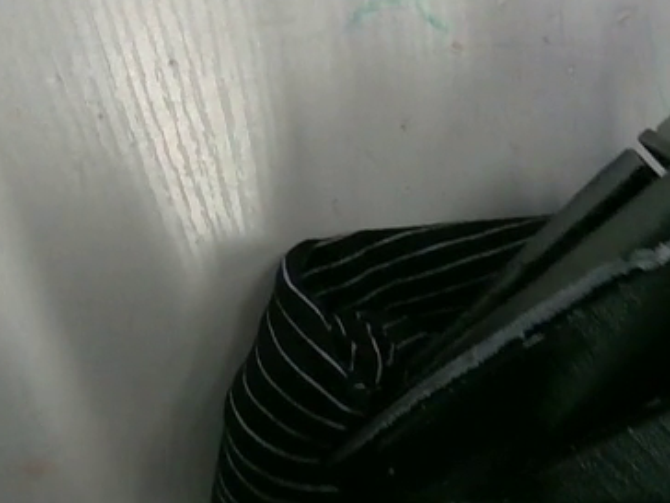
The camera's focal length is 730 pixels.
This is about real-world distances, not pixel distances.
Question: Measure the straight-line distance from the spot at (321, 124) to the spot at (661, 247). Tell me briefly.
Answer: Close to 7.3 cm.

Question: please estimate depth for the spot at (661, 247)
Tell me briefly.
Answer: It's 10.0 cm away.

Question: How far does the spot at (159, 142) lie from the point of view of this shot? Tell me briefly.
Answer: Approximately 13.7 cm.

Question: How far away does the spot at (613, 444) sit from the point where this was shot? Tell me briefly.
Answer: Its depth is about 11.1 cm.

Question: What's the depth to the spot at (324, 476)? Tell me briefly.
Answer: Roughly 12.9 cm.

